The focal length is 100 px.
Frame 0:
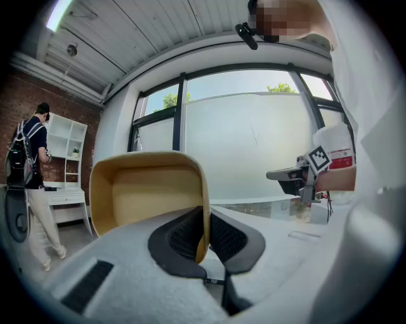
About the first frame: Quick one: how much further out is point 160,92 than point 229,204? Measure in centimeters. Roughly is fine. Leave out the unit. 55
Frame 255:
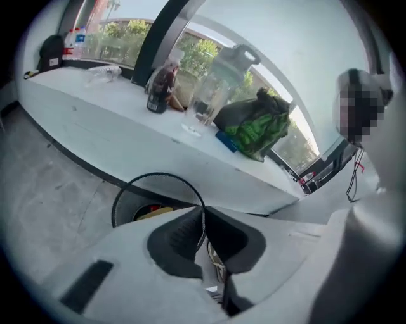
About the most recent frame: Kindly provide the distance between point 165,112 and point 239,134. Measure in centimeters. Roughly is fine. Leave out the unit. 25
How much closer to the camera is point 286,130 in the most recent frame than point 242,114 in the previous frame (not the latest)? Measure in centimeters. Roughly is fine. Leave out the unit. 67
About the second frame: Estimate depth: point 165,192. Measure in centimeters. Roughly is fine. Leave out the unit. 37
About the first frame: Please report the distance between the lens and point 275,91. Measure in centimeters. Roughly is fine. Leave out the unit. 92
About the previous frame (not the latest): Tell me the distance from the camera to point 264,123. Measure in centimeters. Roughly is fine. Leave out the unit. 93
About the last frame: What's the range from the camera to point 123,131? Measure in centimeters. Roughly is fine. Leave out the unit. 19
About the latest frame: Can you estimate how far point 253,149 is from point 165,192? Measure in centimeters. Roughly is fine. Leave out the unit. 39
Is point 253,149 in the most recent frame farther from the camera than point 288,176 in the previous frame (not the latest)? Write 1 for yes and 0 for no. 1
